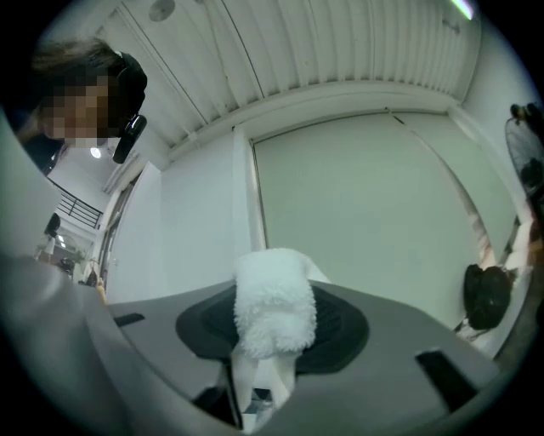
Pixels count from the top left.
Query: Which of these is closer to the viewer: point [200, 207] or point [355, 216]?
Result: Point [355, 216].
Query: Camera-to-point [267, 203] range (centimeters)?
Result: 86 cm.
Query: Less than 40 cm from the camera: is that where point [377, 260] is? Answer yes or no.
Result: No.
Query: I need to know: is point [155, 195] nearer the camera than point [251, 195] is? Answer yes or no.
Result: No.
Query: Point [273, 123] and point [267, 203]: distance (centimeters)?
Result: 90 cm.
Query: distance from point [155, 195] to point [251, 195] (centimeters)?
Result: 126 cm.
